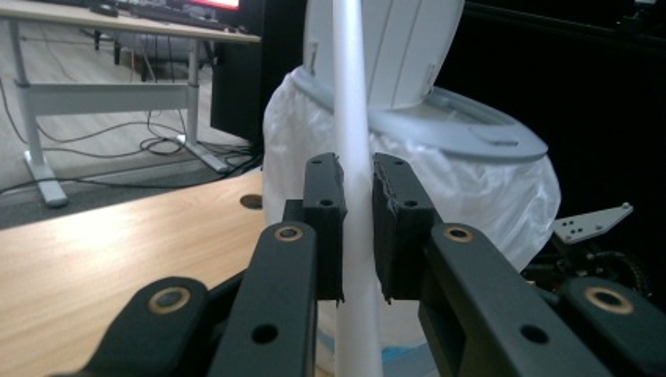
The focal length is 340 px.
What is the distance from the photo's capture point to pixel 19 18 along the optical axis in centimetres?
103.9

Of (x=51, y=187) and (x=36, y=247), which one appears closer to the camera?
(x=36, y=247)

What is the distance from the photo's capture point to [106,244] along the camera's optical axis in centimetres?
40.7

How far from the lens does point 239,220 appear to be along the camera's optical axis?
50.7 cm

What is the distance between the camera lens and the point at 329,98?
235 mm

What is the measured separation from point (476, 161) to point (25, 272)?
44.0 cm

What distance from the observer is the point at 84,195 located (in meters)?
1.469

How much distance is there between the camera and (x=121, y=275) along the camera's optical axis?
0.370 metres

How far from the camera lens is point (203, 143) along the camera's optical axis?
2172 millimetres

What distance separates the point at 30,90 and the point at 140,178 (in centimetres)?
54.6

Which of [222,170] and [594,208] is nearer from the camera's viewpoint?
[594,208]

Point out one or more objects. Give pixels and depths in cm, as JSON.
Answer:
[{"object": "bin", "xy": [440, 179], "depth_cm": 19.1}, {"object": "stick", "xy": [351, 132], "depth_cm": 11.9}]

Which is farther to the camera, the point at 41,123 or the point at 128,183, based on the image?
the point at 41,123

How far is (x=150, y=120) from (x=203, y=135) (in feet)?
1.262

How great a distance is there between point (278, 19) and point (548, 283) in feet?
5.192

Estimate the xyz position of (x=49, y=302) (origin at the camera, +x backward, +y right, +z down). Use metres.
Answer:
(-0.325, -0.273, 0.109)

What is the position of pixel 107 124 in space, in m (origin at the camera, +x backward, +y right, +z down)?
(-2.112, -1.407, -0.399)

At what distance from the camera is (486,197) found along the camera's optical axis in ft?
0.688
